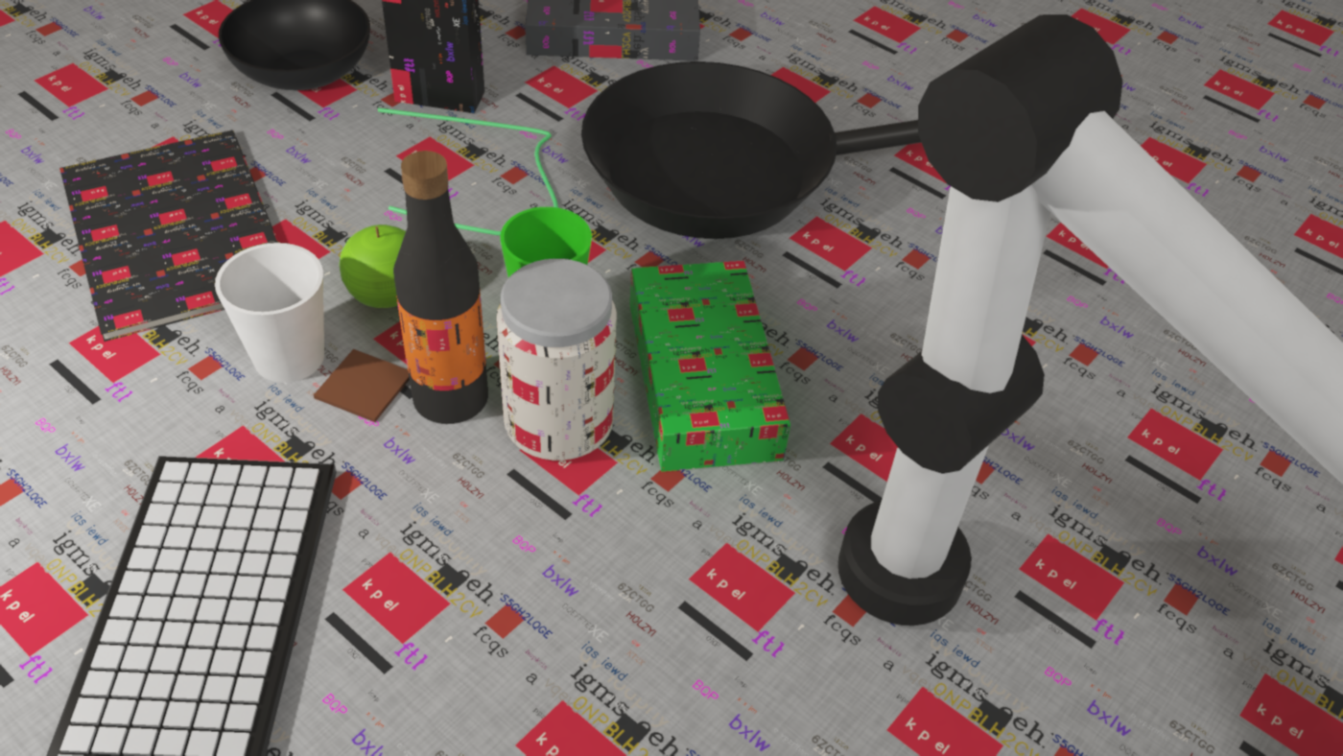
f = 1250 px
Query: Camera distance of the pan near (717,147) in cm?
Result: Roughly 122.9 centimeters.
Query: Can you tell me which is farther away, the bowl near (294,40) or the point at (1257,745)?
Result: The bowl near (294,40) is further away.
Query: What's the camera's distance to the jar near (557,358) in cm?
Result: Maybe 87.1 centimeters.
